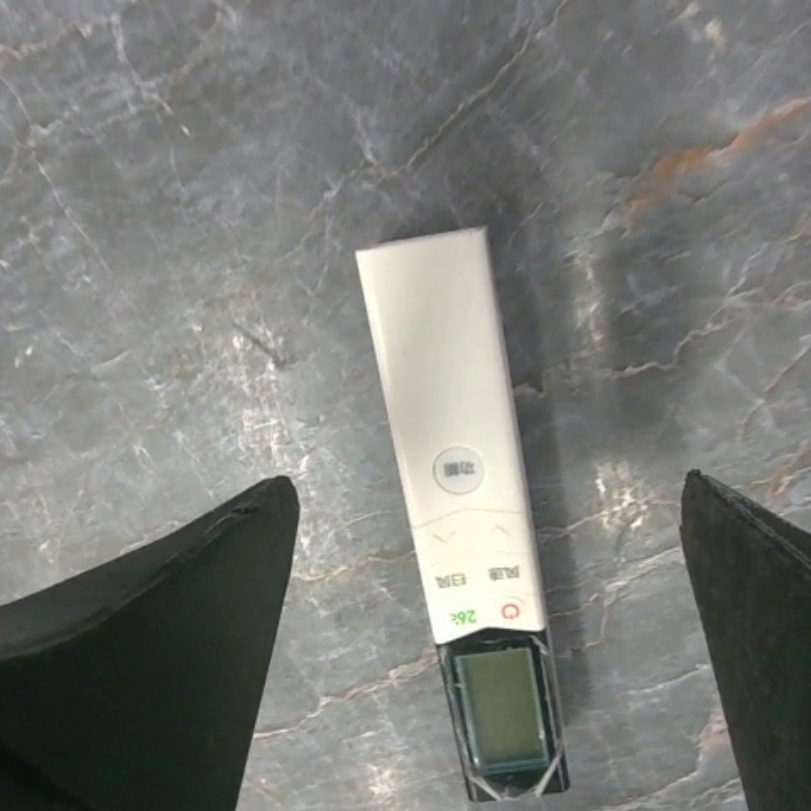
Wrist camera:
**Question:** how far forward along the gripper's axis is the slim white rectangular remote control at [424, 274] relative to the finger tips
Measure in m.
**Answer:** 0.043

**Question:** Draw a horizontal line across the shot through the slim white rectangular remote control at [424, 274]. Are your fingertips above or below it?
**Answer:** below

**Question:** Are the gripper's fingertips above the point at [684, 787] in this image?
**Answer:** yes

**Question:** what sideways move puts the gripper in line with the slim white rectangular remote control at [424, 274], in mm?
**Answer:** left by 14

